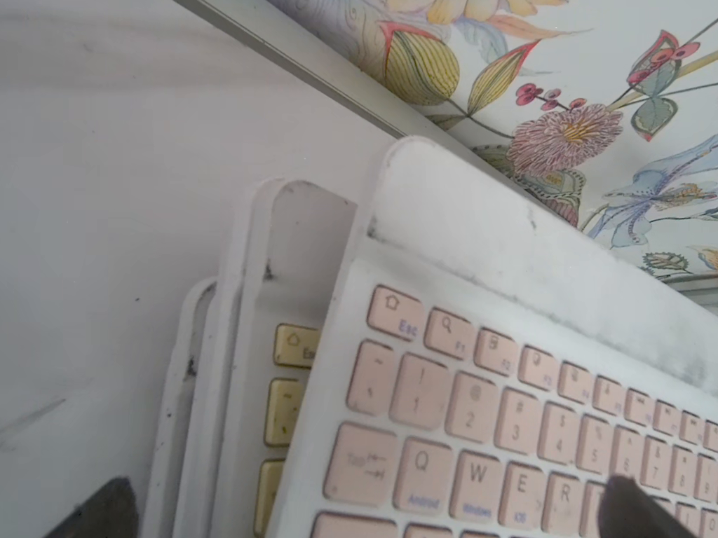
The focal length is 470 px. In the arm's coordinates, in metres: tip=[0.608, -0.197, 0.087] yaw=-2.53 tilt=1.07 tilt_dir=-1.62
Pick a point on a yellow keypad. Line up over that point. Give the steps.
Yellow keypad: at (286, 391)
Going straight down, the gripper lands at: (194, 469)
Offset right in the picture ~ -0.006 m, after correcting for the viewing angle (in raw pixels, the point is right of the landing spot)
Offset up in the picture ~ 0.021 m
Picture right, in the arm's axes = (cos(yaw), sin(yaw)) = (cos(-2.53), sin(-2.53)) = (-0.819, -0.574)
Picture up, in the arm's axes = (-sin(yaw), cos(yaw)) = (0.574, -0.819)
Move = offset right * picture right + offset up * picture up = -0.006 * (-0.819, -0.574) + 0.021 * (0.574, -0.819) = (0.017, -0.014) m
Goal = tip + move = (0.608, -0.197) + (0.017, -0.014) = (0.625, -0.211) m
Length of the move = sqrt(0.017**2 + (-0.014)**2) = 0.022 m
Lined up to begin with (within 0.02 m)? 0.022 >= 0.02, so no
